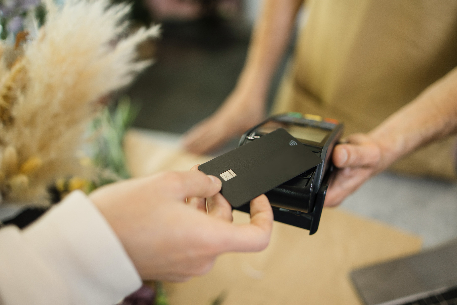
### depth check: the black credit card vs the spot at (450, 248), which is farther
spot at (450, 248)

### distance camera the spot at (29, 5)
Use centimeters. Leave out the unit.
32.8

### How far off is the spot at (7, 168) from whoever took this picture? Use centimeters. Leave out the unit.
27.1

### Checking: how far is the spot at (280, 206) from my camera right now? Use centimeters. Leave out the unit.
26.1

### how far is the black credit card at (260, 166) from the spot at (29, 5) in real life
Use centimeters. Leave out the unit.
28.7

